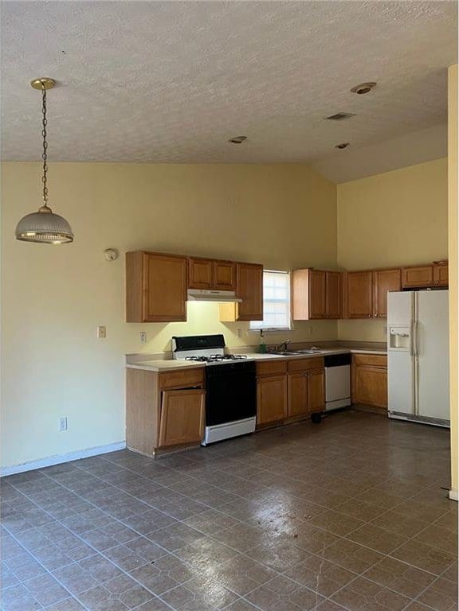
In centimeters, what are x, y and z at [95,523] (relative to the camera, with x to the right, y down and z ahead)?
(-89, 145, 298)

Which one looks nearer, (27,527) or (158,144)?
(27,527)

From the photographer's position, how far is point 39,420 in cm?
408

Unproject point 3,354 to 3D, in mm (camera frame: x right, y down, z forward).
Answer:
(-1955, 424, 3881)

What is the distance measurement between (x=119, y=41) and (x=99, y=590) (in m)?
2.79

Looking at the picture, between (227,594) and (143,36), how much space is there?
9.27ft

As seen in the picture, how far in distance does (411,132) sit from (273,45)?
3.12m

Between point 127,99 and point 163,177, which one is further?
point 163,177

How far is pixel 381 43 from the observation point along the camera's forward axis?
2709mm

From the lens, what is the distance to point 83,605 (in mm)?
2117

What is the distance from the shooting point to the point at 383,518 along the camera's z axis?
303cm

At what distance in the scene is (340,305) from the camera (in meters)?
6.98

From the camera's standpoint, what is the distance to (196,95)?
3.12 m

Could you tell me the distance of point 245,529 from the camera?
9.39 feet

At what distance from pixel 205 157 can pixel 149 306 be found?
1763 millimetres

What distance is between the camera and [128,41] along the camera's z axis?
233cm

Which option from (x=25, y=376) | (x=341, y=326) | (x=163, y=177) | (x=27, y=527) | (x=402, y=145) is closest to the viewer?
(x=27, y=527)

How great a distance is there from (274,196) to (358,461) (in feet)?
12.2

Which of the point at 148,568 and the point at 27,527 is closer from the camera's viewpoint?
the point at 148,568

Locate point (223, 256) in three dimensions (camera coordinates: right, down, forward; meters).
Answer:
(-0.08, -0.62, 5.63)

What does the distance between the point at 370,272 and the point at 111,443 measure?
431 centimetres

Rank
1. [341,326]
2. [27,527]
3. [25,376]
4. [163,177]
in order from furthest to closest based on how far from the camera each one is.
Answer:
[341,326]
[163,177]
[25,376]
[27,527]

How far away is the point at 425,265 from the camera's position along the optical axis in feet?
19.8
